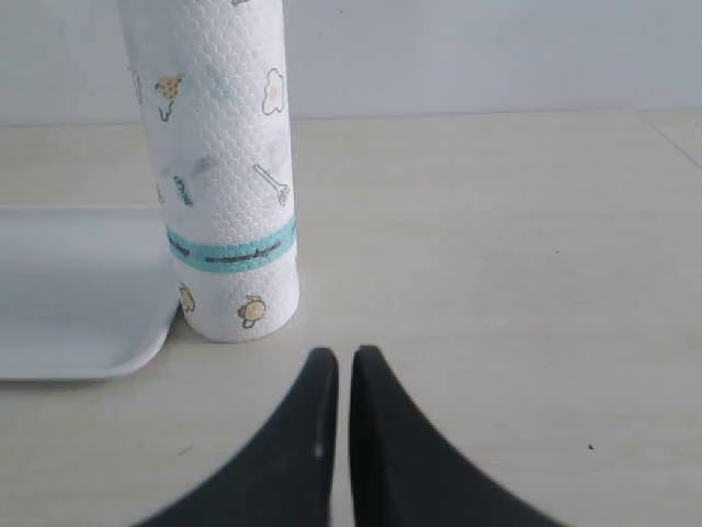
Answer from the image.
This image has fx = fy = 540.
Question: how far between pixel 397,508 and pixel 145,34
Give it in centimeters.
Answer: About 25.8 centimeters

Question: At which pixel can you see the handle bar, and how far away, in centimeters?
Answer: Handle bar not visible

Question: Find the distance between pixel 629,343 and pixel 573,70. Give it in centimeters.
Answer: About 40.8 centimeters

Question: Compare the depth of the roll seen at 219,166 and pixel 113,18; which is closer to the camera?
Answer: The roll seen at 219,166

